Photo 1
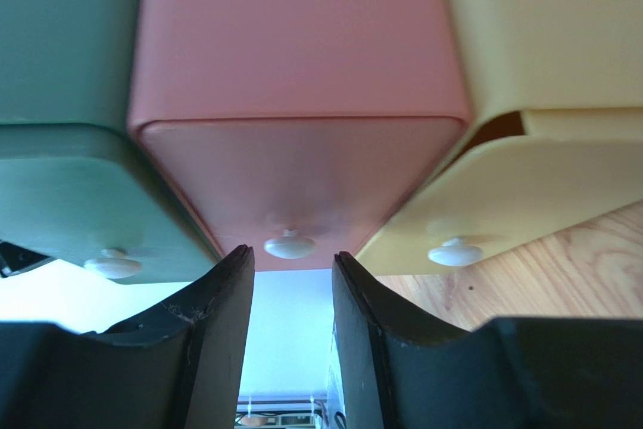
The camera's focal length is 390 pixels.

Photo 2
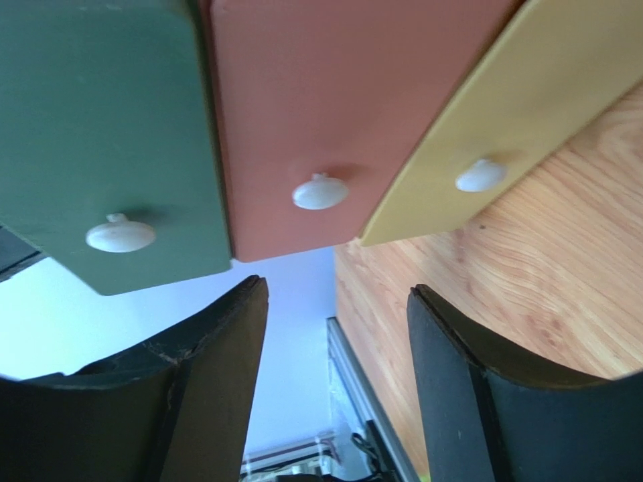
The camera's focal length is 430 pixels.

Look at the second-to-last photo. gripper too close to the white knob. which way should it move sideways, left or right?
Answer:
left
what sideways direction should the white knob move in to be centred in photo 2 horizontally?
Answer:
right
